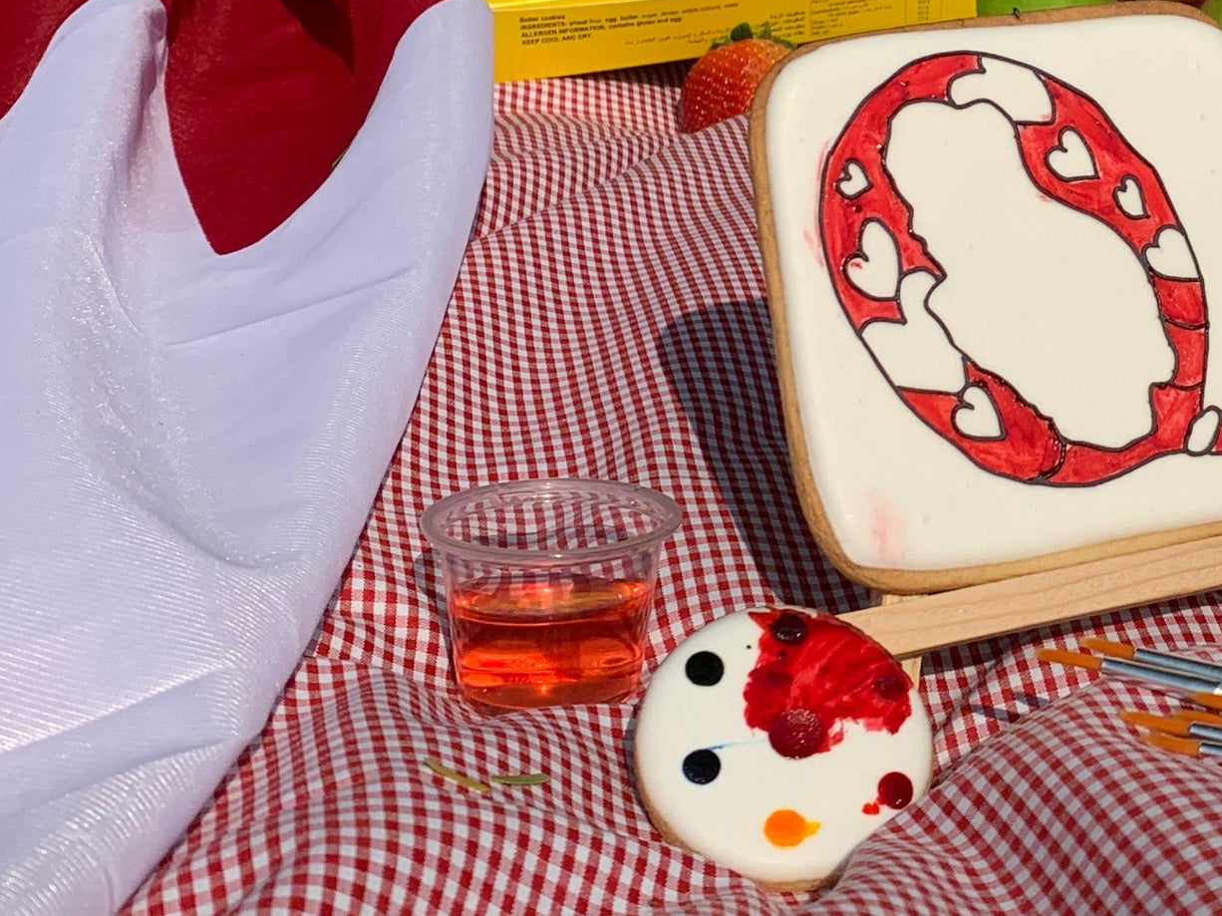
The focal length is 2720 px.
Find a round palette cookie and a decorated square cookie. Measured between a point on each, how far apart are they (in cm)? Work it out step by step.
Round palette cookie: pixel (779, 744), depth: about 59.3 cm
Decorated square cookie: pixel (1033, 293), depth: about 66.2 cm
Offset in the image plane: about 11.5 cm
Depth offset = 66.2 - 59.3 = 6.9 cm
Total distance = sqrt(offset in the image plane^2 + depth offset^2) = sqrt(11.5^2 + 6.9^2) = 13.4 cm
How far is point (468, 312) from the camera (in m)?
0.842
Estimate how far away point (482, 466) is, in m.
0.762
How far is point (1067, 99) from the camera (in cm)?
68.6
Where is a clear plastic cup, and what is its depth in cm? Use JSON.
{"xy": [547, 586], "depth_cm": 64.4}
